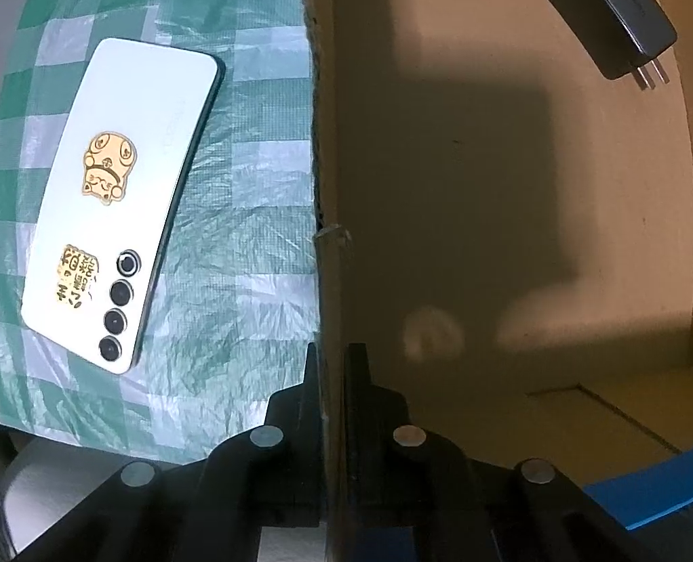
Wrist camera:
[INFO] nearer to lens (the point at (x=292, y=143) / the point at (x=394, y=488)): the point at (x=394, y=488)
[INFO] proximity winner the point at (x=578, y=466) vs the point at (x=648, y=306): the point at (x=578, y=466)
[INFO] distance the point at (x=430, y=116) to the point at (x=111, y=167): 154 mm
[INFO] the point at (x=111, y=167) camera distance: 171 mm
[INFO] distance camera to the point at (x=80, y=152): 169 mm
